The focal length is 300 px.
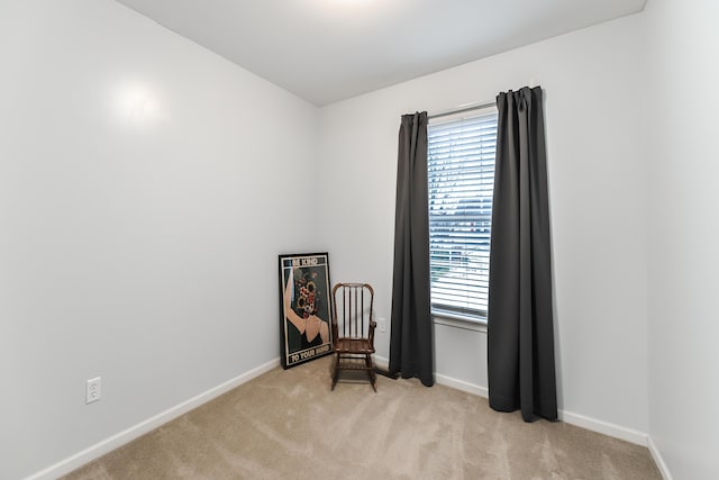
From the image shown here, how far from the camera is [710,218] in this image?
3.77ft

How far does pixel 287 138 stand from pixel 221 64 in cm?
82

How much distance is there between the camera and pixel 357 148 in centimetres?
308

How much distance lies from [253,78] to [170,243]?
1.62m

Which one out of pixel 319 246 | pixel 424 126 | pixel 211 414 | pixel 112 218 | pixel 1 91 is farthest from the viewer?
pixel 319 246

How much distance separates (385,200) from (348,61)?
3.98ft

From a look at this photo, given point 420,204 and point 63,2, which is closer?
point 63,2

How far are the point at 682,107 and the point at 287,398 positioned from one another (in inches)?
115

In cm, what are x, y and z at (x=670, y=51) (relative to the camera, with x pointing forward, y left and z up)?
(148, -152, 92)

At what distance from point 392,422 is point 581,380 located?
1306 mm

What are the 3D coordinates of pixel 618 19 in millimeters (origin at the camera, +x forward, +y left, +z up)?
(1897, -1629, 1386)

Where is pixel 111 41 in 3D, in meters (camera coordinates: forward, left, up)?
(1.81, 1.48, 1.19)

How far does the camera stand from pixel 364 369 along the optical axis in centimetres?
265

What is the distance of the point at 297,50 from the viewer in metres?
2.32

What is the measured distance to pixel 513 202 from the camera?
2.15 metres

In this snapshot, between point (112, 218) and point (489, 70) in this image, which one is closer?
point (112, 218)

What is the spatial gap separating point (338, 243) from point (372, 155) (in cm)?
97

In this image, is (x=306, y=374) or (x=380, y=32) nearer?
(x=380, y=32)

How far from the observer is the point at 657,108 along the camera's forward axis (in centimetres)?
165

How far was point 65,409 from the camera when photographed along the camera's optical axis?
1649 mm

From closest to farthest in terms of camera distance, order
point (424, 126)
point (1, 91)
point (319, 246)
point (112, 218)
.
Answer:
1. point (1, 91)
2. point (112, 218)
3. point (424, 126)
4. point (319, 246)

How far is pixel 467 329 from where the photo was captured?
97.8 inches

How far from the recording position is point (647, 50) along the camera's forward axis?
178 centimetres
